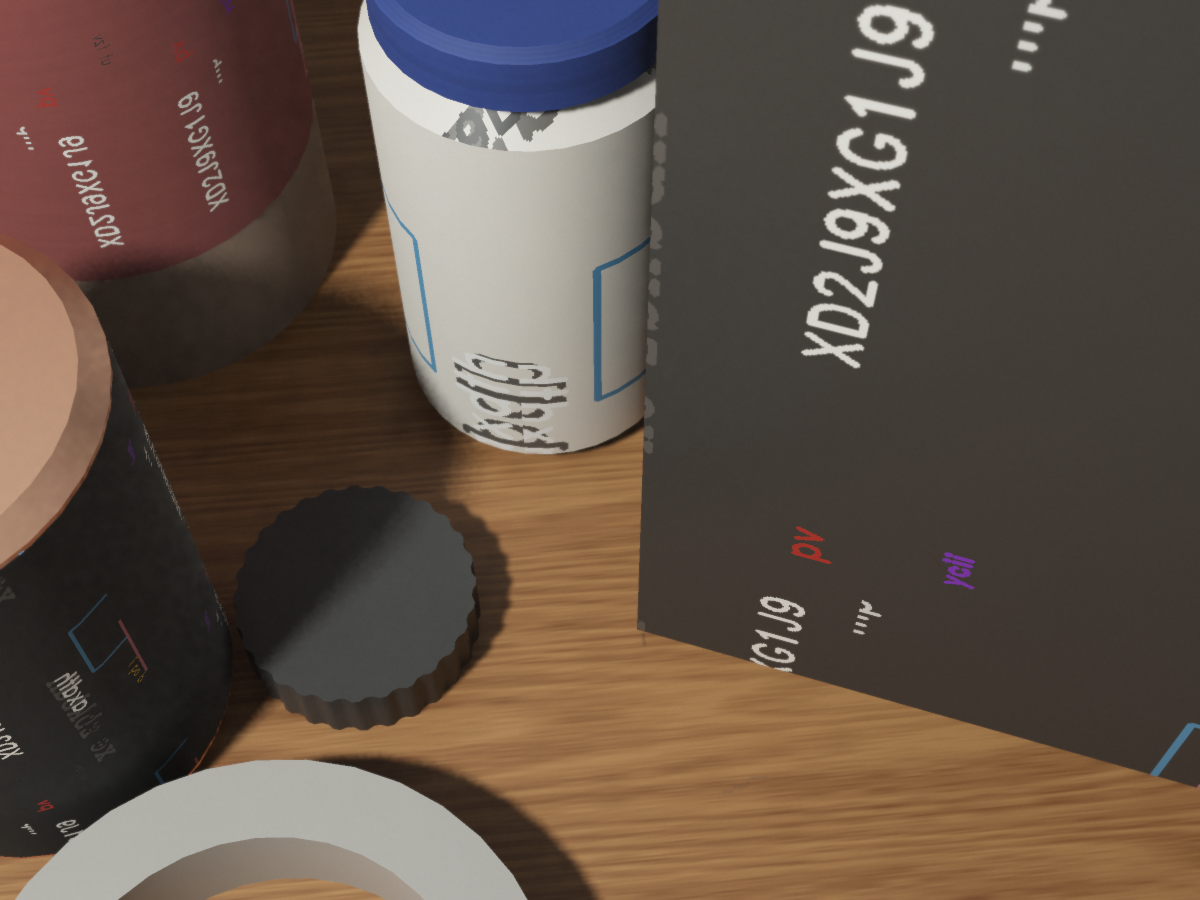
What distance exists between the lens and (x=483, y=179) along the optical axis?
29.9cm

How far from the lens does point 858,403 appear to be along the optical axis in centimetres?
26.7

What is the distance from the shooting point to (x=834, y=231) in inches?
9.24

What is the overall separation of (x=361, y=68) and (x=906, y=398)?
23.0 cm

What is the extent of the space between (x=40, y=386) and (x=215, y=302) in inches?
4.65

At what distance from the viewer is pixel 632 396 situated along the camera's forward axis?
369 mm

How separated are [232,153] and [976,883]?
206mm

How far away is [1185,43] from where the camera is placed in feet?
0.62

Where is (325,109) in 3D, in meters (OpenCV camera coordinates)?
(-0.070, -0.086, 0.436)

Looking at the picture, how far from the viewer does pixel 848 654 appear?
13.34 inches

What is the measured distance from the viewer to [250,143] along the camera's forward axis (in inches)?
13.81

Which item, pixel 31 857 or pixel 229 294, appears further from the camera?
pixel 229 294

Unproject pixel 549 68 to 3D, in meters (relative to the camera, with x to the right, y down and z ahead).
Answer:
(-0.008, -0.062, 0.279)

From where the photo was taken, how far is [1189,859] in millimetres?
334

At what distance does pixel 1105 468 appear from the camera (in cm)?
26.1

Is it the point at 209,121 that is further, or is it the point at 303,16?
the point at 303,16

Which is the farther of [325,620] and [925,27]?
[325,620]

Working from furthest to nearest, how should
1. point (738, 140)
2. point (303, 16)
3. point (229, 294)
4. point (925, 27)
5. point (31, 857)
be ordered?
point (303, 16) > point (229, 294) > point (31, 857) > point (738, 140) > point (925, 27)

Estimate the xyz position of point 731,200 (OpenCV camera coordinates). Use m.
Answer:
(0.018, -0.034, 0.236)

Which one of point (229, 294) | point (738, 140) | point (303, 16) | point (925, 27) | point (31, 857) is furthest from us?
point (303, 16)

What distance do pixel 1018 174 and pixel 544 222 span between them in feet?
0.37

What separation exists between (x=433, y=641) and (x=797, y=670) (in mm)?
74

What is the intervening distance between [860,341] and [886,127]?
45 mm
